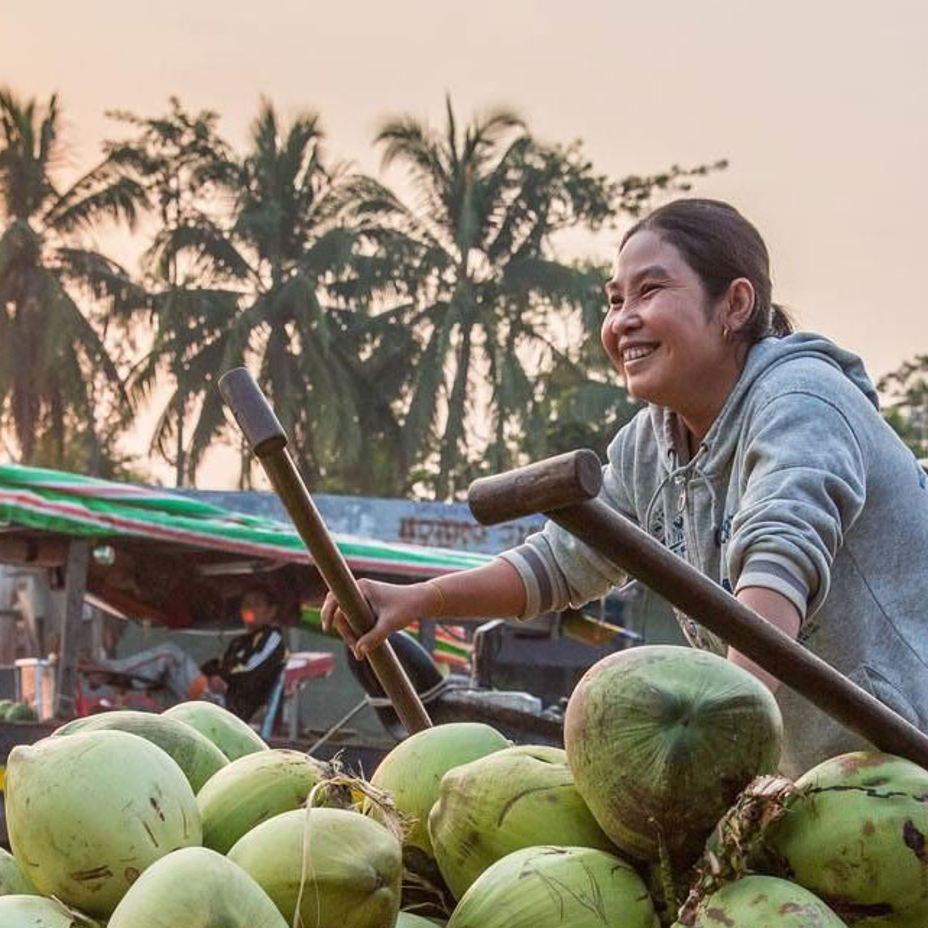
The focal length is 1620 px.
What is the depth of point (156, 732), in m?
2.148
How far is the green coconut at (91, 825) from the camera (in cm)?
180.6
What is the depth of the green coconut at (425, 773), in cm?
208.6
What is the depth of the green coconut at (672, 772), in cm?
173.1
